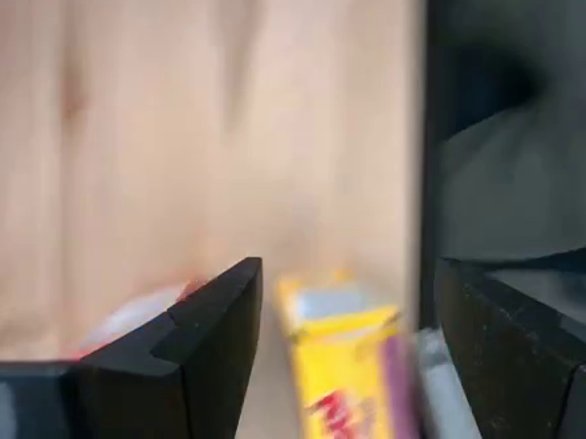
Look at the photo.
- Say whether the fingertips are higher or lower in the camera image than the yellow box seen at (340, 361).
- The fingertips are higher in the camera image.
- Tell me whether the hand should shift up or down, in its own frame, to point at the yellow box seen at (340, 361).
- Move down.
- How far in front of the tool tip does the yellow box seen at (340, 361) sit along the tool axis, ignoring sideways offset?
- 46mm or so.
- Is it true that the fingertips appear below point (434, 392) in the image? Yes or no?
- No.
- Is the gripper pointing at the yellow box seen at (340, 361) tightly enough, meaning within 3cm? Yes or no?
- no
